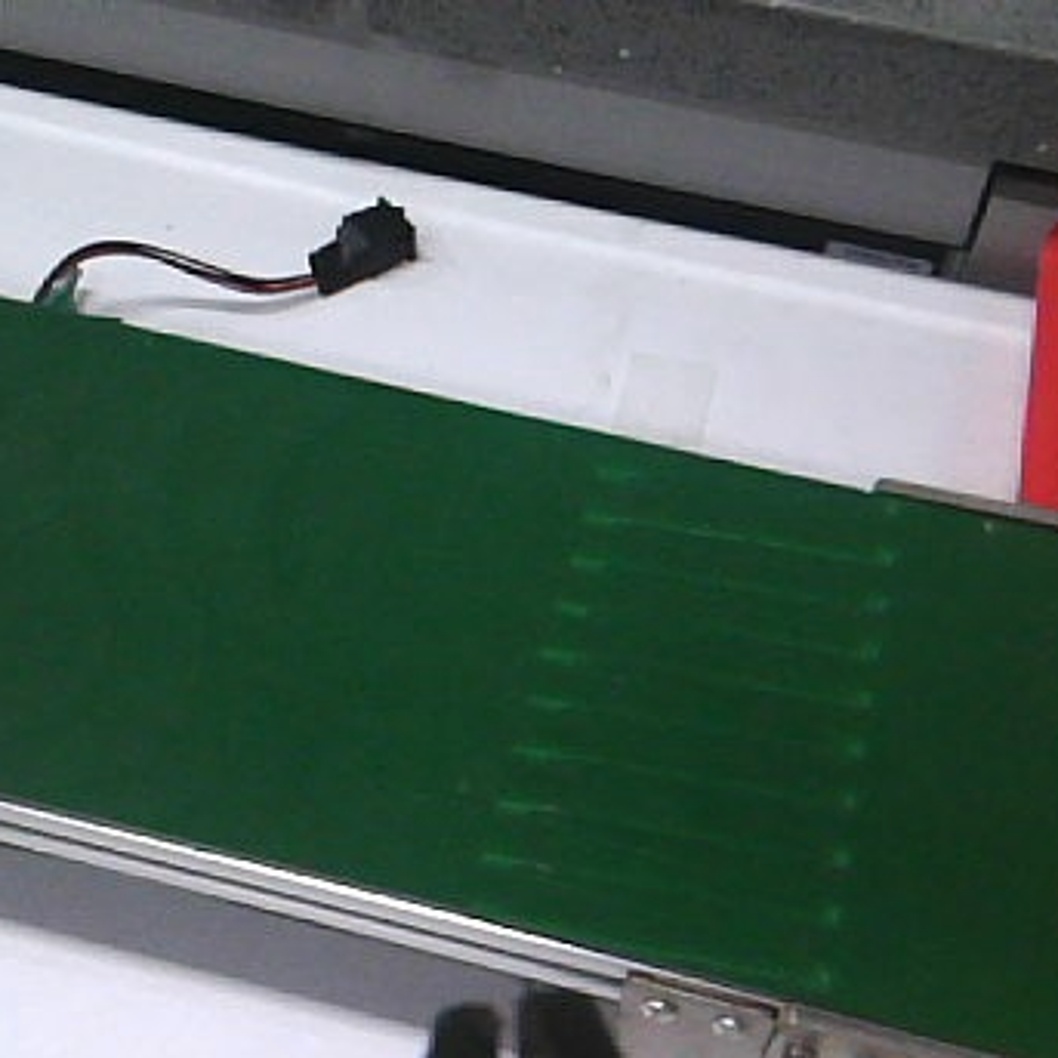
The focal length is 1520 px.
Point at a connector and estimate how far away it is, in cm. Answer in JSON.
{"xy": [371, 245], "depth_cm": 53.9}
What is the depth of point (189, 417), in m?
0.406
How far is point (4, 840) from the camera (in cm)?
35.2
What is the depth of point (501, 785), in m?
0.349
